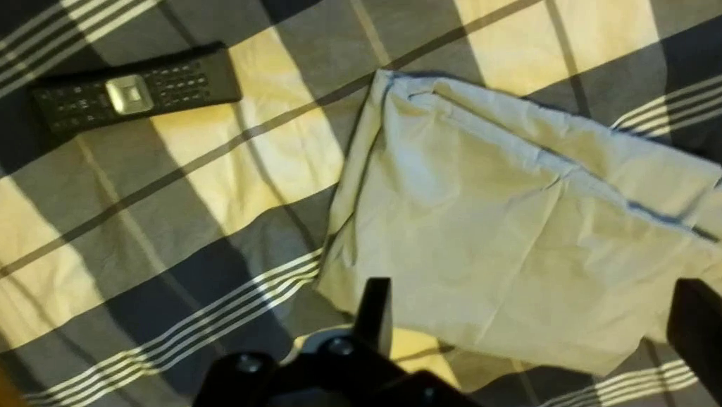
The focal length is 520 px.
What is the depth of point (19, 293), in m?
0.585
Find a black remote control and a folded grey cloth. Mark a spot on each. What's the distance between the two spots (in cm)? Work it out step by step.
Black remote control: at (138, 89), depth ≈ 48.3 cm
Folded grey cloth: at (468, 234), depth ≈ 54.9 cm
Difference across the image ≈ 34.1 cm
Depth difference = 54.9 - 48.3 = 6.6 cm
Total distance = √(difference across the image² + depth difference²) = √(34.1² + 6.6²) = 34.7 cm
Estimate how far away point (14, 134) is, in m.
0.515
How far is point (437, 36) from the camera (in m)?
0.478
